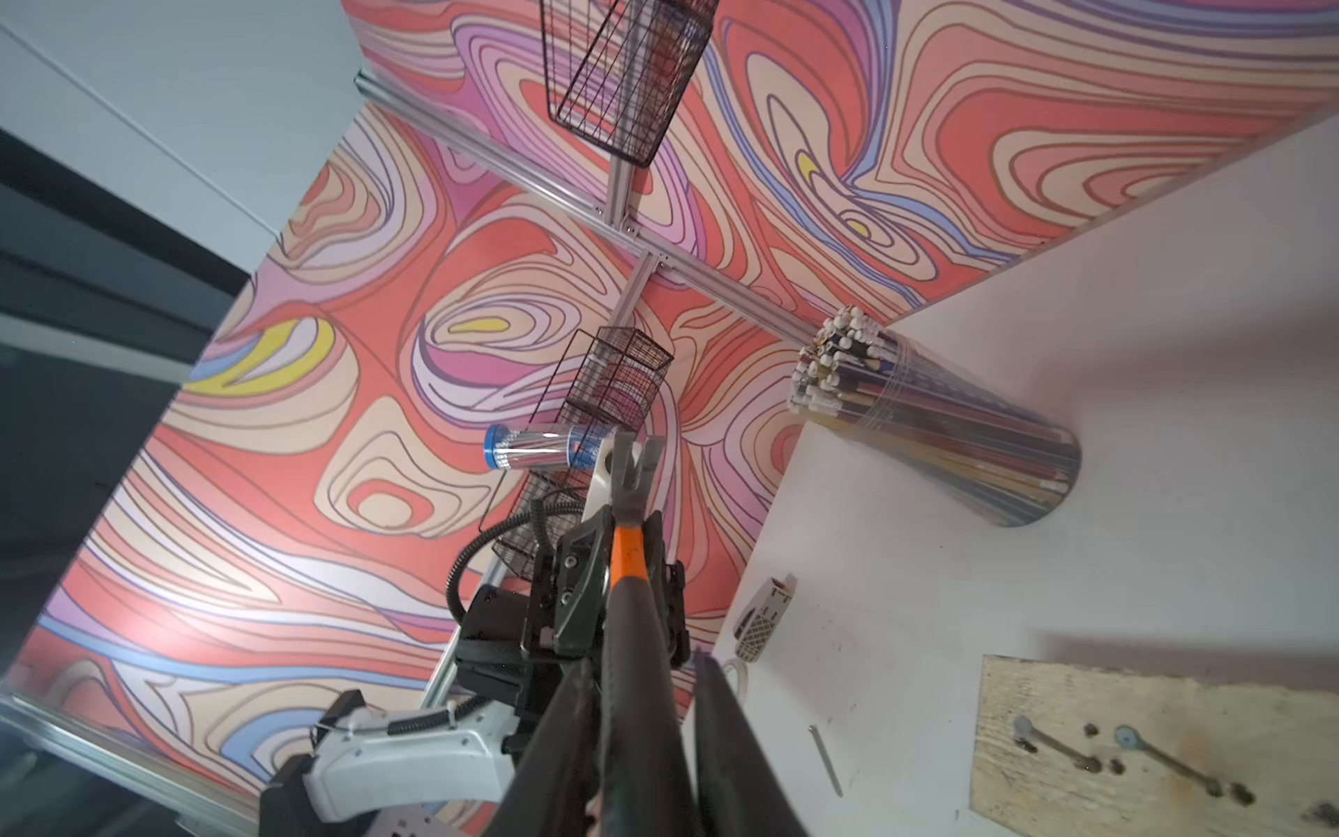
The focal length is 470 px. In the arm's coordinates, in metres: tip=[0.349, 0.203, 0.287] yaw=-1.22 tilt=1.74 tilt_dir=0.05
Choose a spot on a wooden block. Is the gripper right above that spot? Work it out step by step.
Wooden block: pixel (1095, 803)
Where the gripper would land: (650, 685)
Offset right in the picture ~ -0.005 m (as if seen from straight overhead; perspective puts the point's pixel right of the landing spot)
Offset up in the picture ~ 0.105 m (as if seen from straight overhead; perspective puts the point's pixel below the landing spot)
Picture right, in the arm's axes = (cos(yaw), sin(yaw)) = (cos(-1.22), sin(-1.22)) = (0.344, -0.939)
Picture up, in the arm's axes = (-sin(yaw), cos(yaw)) = (0.939, 0.344)
Move = offset right * picture right + offset up * picture up = -0.005 * (0.344, -0.939) + 0.105 * (0.939, 0.344) = (0.097, 0.041) m
Goal = tip + move = (0.349, 0.203) + (0.097, 0.041) = (0.446, 0.244) m
Length of the move = sqrt(0.097**2 + 0.041**2) = 0.105 m
Lined up (within 0.02 m)? 0.105 >= 0.02, so no
